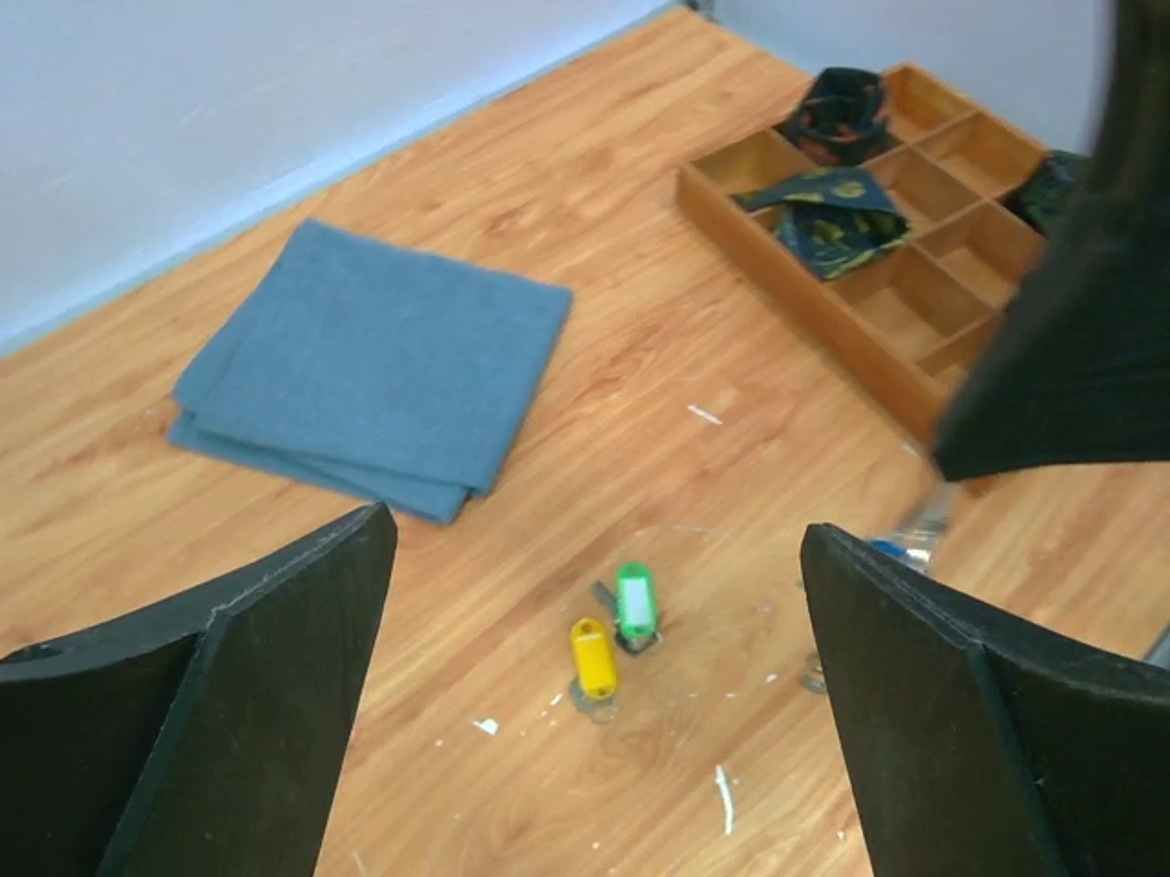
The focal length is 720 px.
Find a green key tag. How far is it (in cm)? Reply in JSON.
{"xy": [635, 583], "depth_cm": 44.2}
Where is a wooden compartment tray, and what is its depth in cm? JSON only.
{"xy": [907, 318], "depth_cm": 55.0}
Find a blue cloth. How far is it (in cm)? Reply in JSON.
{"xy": [375, 373], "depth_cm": 52.3}
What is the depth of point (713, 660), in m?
0.42
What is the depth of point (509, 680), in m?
0.42
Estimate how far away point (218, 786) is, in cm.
8.4
